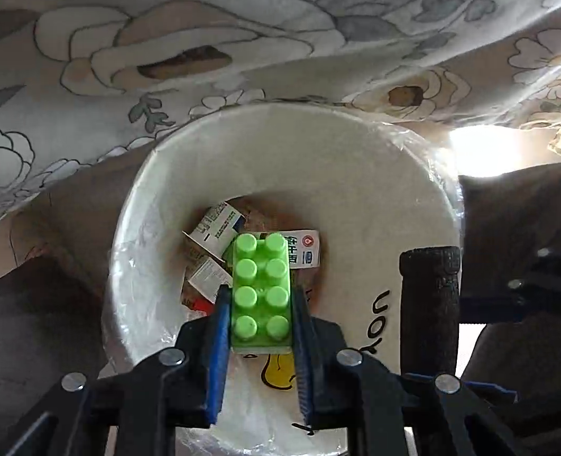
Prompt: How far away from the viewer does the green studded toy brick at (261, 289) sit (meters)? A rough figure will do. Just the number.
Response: 0.12

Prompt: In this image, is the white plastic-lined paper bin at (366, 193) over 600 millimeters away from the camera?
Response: no

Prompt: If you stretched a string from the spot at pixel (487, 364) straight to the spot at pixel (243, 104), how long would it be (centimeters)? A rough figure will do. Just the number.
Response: 28

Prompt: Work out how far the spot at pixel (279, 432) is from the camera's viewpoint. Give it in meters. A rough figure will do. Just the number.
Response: 0.21

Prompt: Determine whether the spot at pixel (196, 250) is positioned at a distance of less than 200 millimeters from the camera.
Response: no

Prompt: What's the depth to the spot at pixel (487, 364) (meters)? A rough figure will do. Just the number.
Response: 0.22

